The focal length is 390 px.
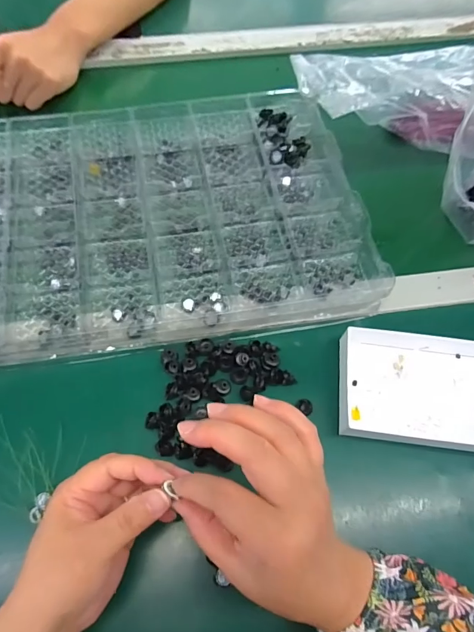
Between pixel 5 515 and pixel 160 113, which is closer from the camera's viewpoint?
pixel 5 515

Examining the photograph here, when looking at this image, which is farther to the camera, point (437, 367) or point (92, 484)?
point (437, 367)

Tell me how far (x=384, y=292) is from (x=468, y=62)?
44.6cm

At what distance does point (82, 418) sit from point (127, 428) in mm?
43

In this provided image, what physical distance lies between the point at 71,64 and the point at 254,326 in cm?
45.4

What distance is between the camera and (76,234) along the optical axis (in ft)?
1.352

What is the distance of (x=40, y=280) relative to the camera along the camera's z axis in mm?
383

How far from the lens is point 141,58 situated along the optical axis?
0.618 metres

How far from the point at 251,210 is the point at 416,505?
338 mm

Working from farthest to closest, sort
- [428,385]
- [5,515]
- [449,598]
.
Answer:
[428,385] → [5,515] → [449,598]

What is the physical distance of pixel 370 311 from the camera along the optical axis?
1.308ft

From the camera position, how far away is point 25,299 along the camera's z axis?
1.207 feet

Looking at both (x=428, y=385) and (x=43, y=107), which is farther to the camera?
(x=43, y=107)

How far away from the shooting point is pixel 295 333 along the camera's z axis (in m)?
0.392

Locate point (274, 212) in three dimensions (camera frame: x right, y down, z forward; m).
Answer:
(0.039, -0.106, 0.452)

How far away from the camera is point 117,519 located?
197 millimetres

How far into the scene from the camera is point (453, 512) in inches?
12.40

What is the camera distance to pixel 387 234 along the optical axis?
58.4 centimetres

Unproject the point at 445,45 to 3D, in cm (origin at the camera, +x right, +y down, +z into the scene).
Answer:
(29.8, -37.9, 66.6)

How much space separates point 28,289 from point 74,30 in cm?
39.7

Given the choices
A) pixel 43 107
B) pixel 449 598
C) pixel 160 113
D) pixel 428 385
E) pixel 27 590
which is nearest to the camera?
pixel 27 590

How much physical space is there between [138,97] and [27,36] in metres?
0.150

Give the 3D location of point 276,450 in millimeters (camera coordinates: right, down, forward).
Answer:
(20, 73, 196)
